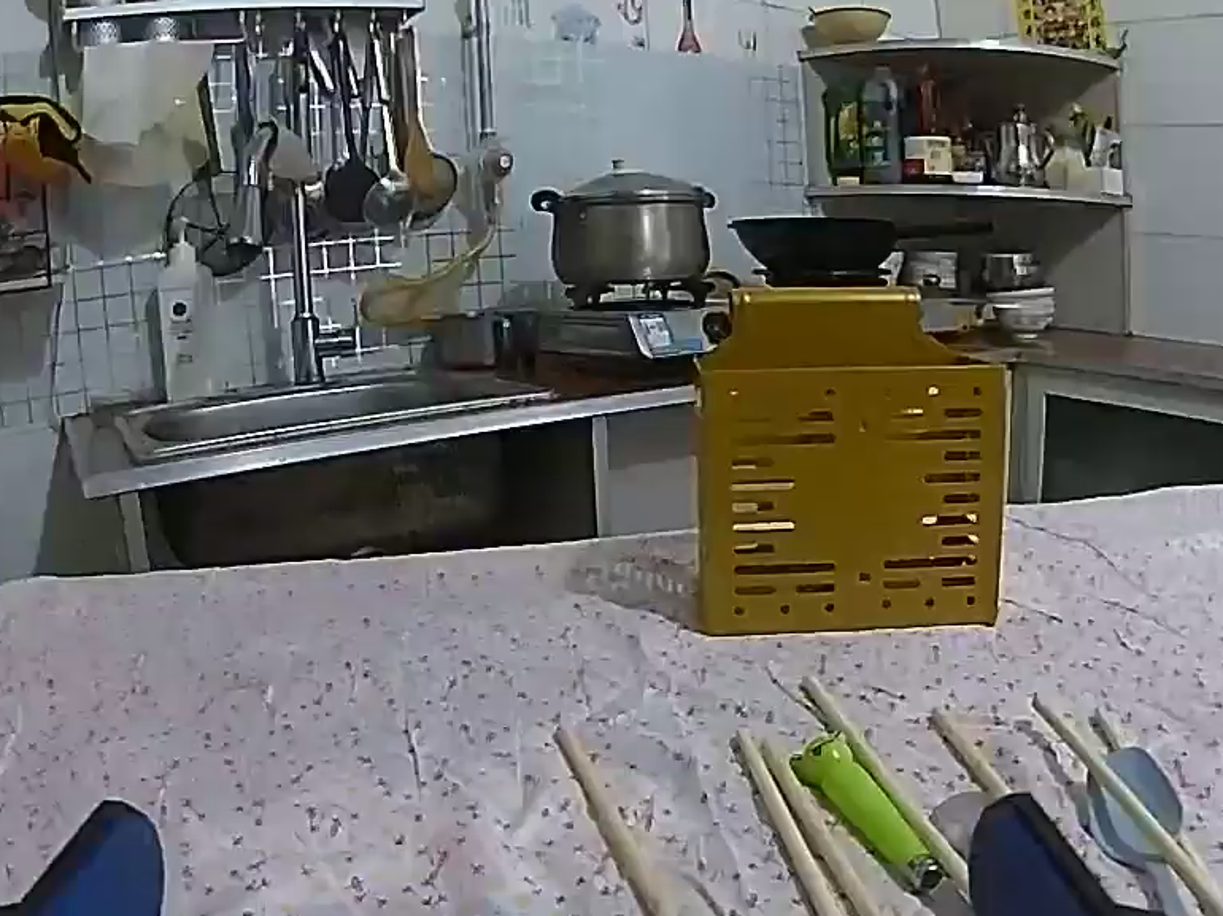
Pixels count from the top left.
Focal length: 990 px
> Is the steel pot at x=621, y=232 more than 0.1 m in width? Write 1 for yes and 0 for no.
1
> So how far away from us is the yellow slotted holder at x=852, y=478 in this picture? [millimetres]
460 mm.
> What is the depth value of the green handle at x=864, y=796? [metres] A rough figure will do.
0.31 m.
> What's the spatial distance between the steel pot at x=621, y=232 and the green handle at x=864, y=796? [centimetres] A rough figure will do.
124 cm.
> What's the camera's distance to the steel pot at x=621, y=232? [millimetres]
1429 mm.
